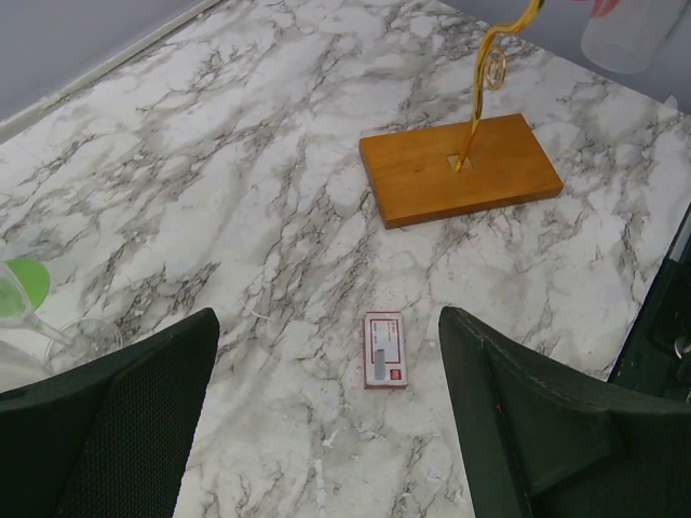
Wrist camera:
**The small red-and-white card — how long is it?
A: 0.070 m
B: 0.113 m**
A: 0.070 m

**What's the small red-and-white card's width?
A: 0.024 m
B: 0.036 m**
B: 0.036 m

